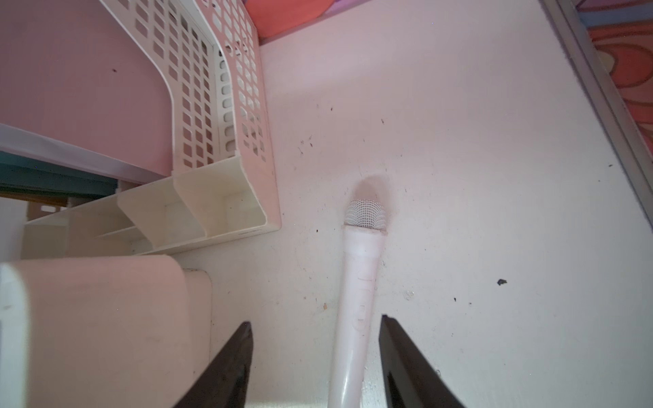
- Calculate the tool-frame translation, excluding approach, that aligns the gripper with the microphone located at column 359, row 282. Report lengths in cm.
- Go 4.1 centimetres to the right and 8.0 centimetres down.
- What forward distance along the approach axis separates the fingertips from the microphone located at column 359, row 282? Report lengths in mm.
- Around 109 millimetres forward.
